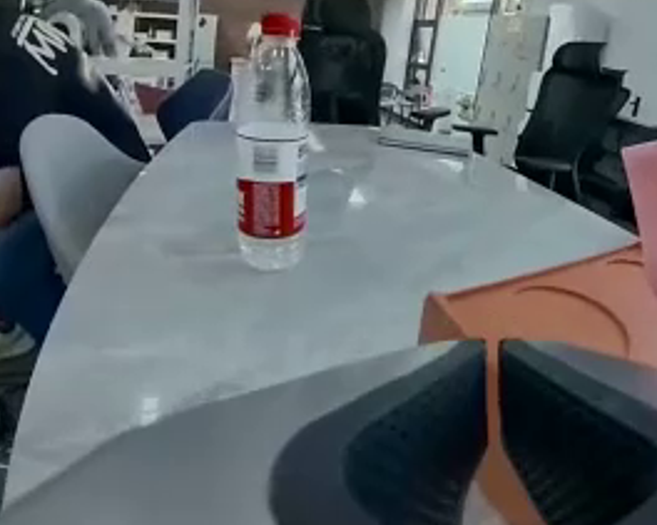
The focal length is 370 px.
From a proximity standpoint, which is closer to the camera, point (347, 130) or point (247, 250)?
point (247, 250)

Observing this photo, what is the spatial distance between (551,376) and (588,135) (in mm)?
1543

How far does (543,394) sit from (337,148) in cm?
73.8

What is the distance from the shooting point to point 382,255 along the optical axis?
0.408 metres

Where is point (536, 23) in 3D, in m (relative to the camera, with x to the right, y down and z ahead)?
(1.815, -2.225, 2.644)

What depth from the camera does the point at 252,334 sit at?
0.304 m

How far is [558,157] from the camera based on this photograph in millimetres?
1322

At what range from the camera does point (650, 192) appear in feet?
0.489

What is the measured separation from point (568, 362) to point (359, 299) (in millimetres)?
260

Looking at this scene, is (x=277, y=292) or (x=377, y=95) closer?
(x=277, y=292)

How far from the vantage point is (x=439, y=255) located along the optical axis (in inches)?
15.93

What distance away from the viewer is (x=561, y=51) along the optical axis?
132.0 cm

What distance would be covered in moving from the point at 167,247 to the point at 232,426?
354 millimetres

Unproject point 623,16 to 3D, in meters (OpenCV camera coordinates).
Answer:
(2.360, -2.040, 2.004)

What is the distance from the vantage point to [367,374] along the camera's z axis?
96 mm

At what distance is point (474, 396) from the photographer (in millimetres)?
100

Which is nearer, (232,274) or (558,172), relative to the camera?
(232,274)

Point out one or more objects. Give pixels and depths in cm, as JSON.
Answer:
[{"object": "box", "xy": [563, 317], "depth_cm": 20.2}]
